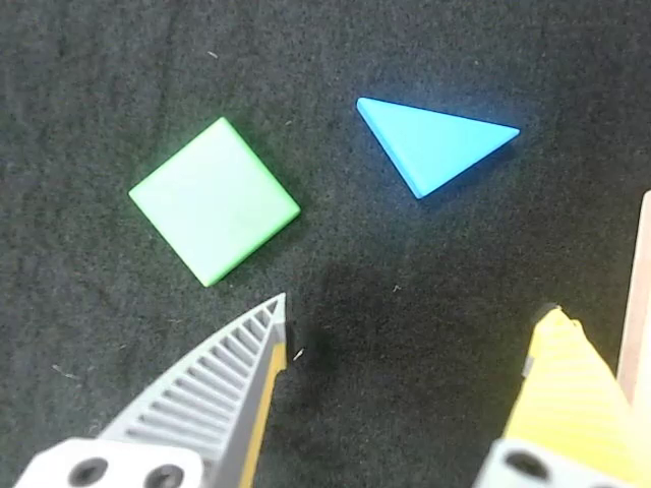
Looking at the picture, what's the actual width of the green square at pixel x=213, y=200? Around 3.5 cm.
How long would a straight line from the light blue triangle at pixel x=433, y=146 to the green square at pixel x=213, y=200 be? Around 6.5 cm.
